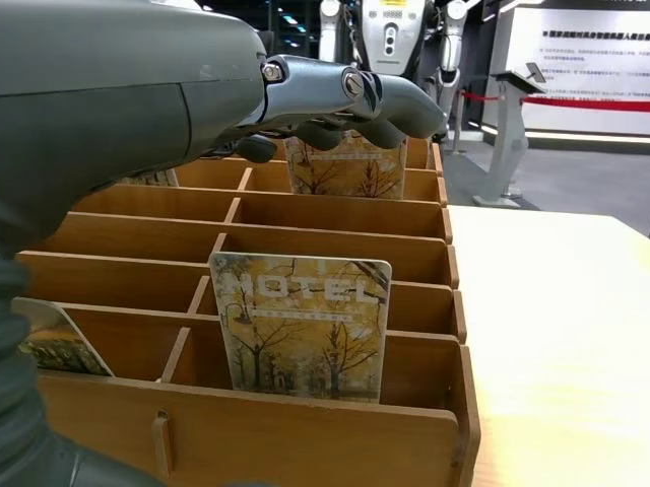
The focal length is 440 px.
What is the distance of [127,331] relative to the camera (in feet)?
0.45

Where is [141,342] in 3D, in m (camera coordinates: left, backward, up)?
(0.058, -0.137, -0.031)

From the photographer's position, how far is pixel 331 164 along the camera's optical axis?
0.554 ft

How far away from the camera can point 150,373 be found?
0.14 metres

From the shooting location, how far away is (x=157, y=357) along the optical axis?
0.457ft

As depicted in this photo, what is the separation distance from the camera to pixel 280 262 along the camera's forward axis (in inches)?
4.22

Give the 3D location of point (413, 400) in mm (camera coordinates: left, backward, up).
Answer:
(-27, -135, -48)

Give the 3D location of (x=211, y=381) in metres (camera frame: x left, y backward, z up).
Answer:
(0.036, -0.140, -0.044)

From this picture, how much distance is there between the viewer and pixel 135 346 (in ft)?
0.45

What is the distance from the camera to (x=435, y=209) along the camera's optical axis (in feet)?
0.56

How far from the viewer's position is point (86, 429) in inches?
4.93

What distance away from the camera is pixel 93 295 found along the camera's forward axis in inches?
6.17
